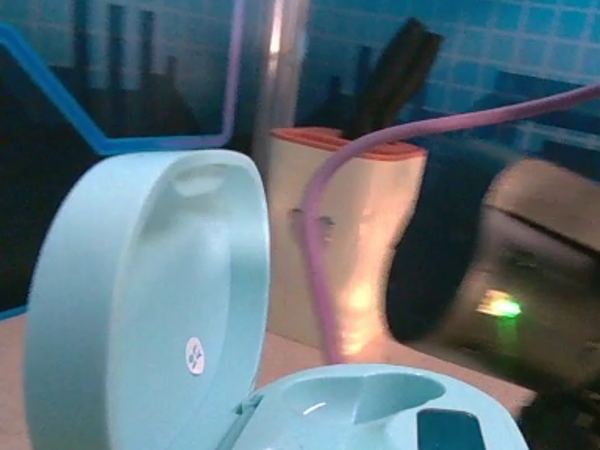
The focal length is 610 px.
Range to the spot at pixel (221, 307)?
9.3 cm
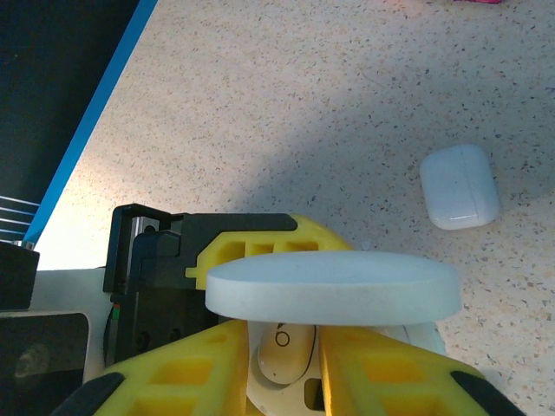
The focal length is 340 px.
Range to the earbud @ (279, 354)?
9.5 cm
